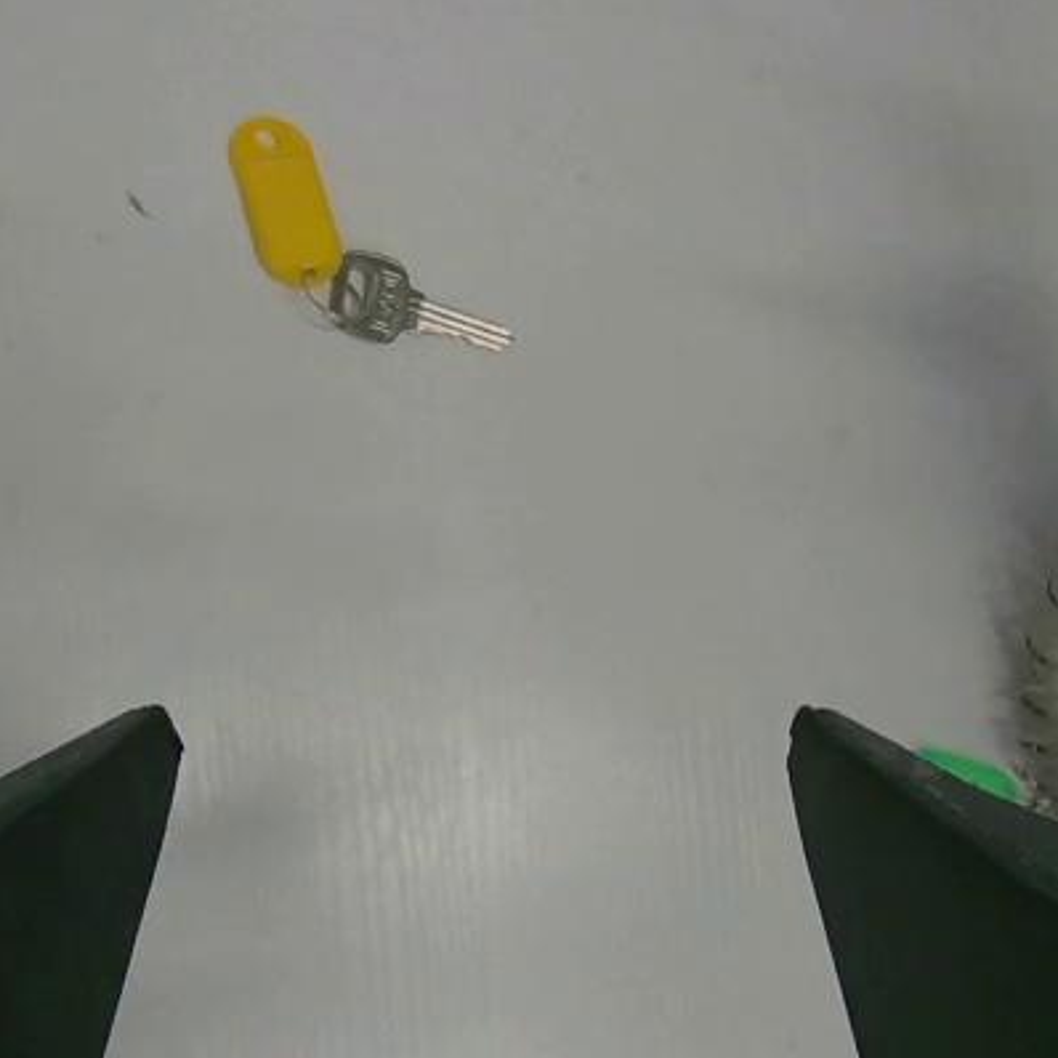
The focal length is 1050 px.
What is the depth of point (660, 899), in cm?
28.9
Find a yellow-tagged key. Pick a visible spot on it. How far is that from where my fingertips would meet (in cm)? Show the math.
Where the fingertips would meet: at (478, 726), depth: about 14.9 cm
Yellow-tagged key: at (275, 163), depth: about 27.4 cm
Forward = object depth - fingertip depth = 27.4 - 14.9 = 12.5 cm
Right of the fingertips: about -5.5 cm
Down from the fingertips: about -13.4 cm
Distance = sqrt(forward^2 + right^2 + down^2) = sqrt(12.5^2 + (-5.5)^2 + (-13.4)^2) = 19.1 cm
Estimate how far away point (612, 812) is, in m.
0.287
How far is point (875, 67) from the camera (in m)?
0.385
